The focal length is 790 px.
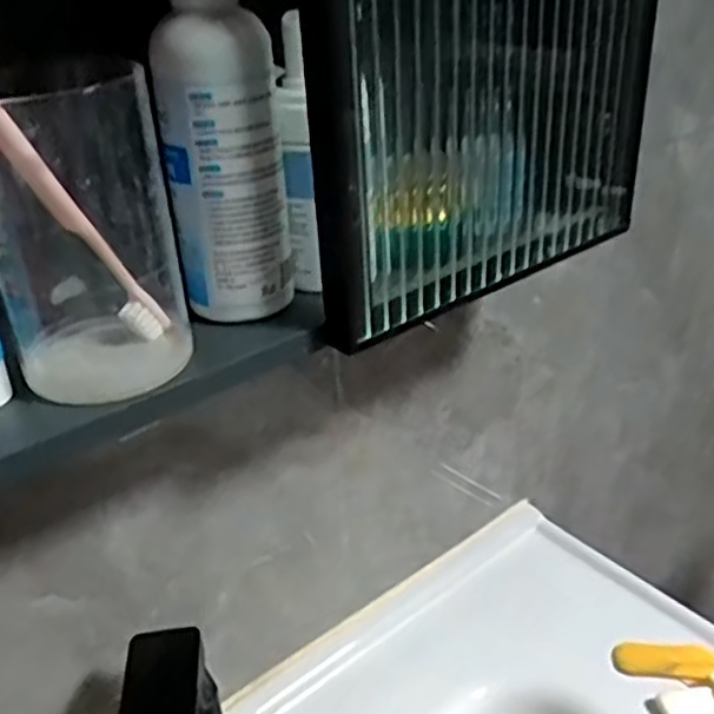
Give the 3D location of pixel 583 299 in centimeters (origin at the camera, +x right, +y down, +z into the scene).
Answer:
(20.2, -5.0, 71.2)

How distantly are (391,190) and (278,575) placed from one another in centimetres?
31.9

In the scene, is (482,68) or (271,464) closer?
(482,68)

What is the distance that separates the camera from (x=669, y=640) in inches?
25.86

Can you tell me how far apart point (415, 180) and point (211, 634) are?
0.358 metres

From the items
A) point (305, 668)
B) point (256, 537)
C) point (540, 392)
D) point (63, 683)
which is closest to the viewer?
point (63, 683)

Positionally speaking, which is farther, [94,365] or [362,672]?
[362,672]

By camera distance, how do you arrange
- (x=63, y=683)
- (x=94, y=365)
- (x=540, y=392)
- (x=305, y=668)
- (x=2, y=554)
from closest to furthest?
1. (x=94, y=365)
2. (x=2, y=554)
3. (x=63, y=683)
4. (x=305, y=668)
5. (x=540, y=392)

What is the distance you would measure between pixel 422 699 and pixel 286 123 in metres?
0.456

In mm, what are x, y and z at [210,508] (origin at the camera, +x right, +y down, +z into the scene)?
(-97, 100, 518)

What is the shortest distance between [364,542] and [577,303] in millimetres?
284

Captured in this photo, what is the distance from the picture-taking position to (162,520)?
496 millimetres

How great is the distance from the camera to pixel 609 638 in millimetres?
658

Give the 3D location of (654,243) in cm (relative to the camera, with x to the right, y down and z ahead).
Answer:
(28.3, -10.8, 76.6)

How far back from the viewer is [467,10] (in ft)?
1.256

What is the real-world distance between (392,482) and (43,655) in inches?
11.34

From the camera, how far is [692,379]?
924mm

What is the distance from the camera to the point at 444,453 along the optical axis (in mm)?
666

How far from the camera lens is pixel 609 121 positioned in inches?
19.19

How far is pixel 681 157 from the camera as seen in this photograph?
758 mm

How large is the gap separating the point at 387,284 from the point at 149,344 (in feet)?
0.404

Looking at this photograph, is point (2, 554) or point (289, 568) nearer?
point (2, 554)

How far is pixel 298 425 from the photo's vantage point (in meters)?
0.544
